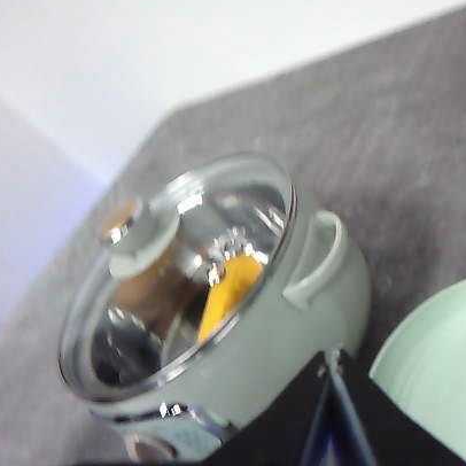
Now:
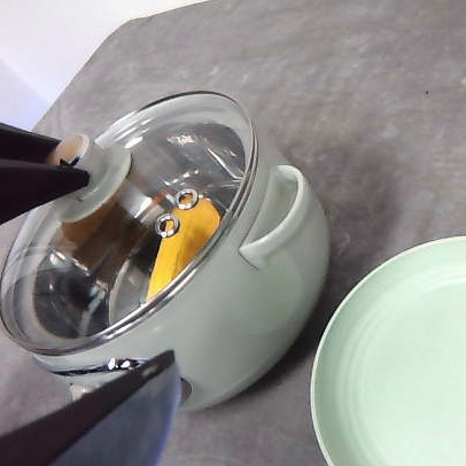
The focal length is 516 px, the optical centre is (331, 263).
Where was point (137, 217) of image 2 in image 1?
[187, 272]
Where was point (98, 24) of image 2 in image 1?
[150, 111]
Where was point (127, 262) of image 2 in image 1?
[179, 315]
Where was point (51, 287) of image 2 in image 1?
[108, 341]
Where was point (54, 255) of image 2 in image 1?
[112, 311]
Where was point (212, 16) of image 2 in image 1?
[253, 95]
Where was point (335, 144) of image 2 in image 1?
[372, 196]
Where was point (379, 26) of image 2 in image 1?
[408, 87]
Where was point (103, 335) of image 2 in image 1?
[156, 382]
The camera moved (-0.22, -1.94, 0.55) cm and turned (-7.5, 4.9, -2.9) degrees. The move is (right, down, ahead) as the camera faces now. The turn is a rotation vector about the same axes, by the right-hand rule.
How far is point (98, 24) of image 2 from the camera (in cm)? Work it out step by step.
Same point in image 1: (150, 111)
Lens distortion: small
Without the rotation = (150, 111) rotated by (7.5, -4.9, 2.9) degrees = (98, 16)
Disparity in y = 16 - 24 = -8 px, too small to triangulate
Depth ~ 106.9 cm
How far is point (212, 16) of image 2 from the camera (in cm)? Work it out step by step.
Same point in image 1: (253, 95)
Lens distortion: small
Without the rotation = (253, 95) rotated by (7.5, -4.9, 2.9) degrees = (213, 8)
Disparity in y = 8 - 16 = -8 px, too small to triangulate
Depth ~ 87.8 cm
